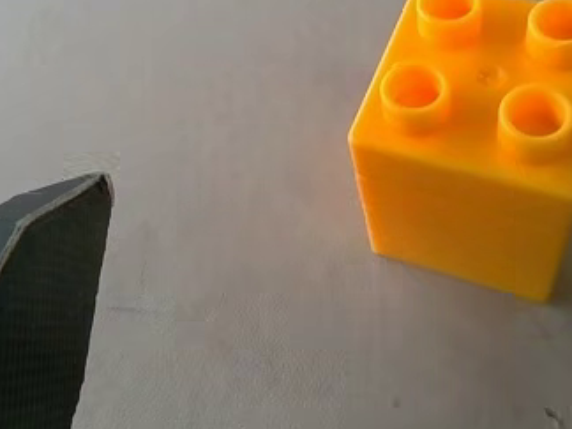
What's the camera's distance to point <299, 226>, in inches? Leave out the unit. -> 5.1
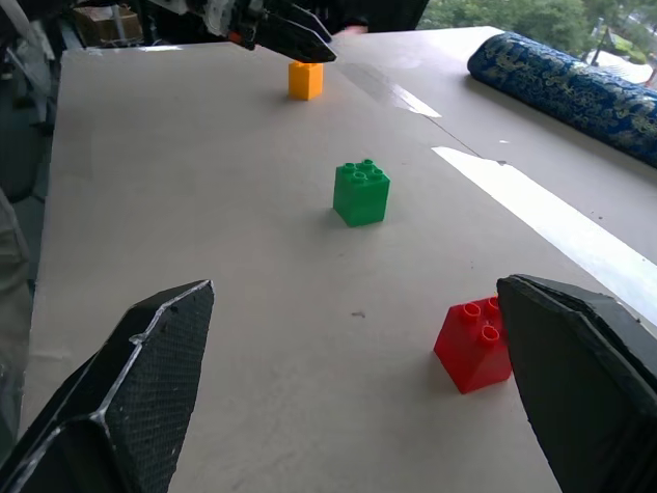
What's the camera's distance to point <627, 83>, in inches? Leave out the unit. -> 18.2
